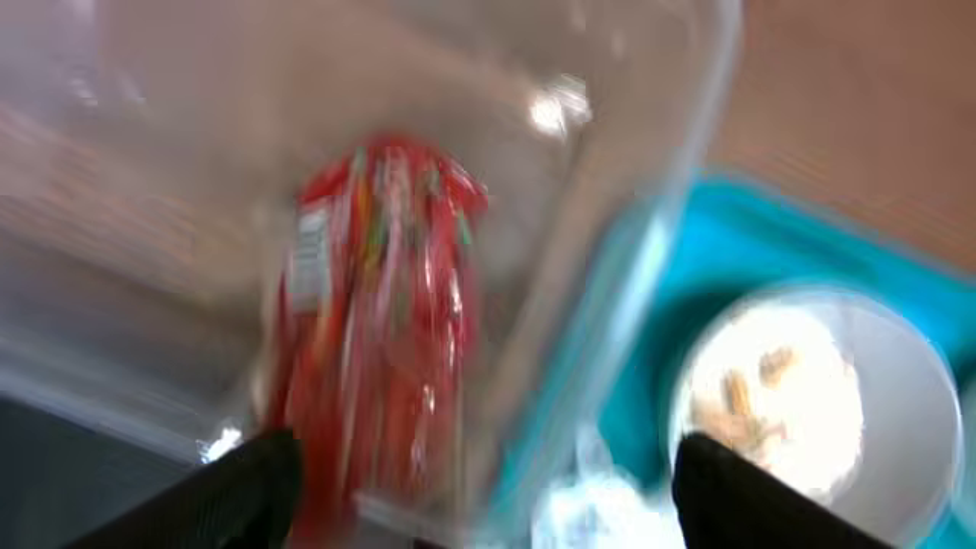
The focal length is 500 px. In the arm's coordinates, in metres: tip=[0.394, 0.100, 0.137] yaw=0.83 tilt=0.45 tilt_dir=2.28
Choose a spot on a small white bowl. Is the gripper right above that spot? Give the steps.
Small white bowl: pixel (892, 497)
Where the gripper would land: (468, 345)
Error right in the image ≈ 0.184 m
Error up in the image ≈ -0.061 m
Image right, in the arm's axes = (cos(yaw), sin(yaw)) = (cos(0.83), sin(0.83)) = (0.675, 0.738)
Image up, in the arm's axes = (-sin(yaw), cos(yaw)) = (-0.738, 0.675)
Move = error right · image right + error up · image up = 0.184 · (0.675, 0.738) + (-0.061) · (-0.738, 0.675) = (0.169, 0.095) m
Target = tip + move = (0.394, 0.100) + (0.169, 0.095) = (0.563, 0.195) m
Distance to move = √(0.169² + 0.095²) = 0.194 m
Lined up (within 0.02 m)? 0.194 ≥ 0.02, so no
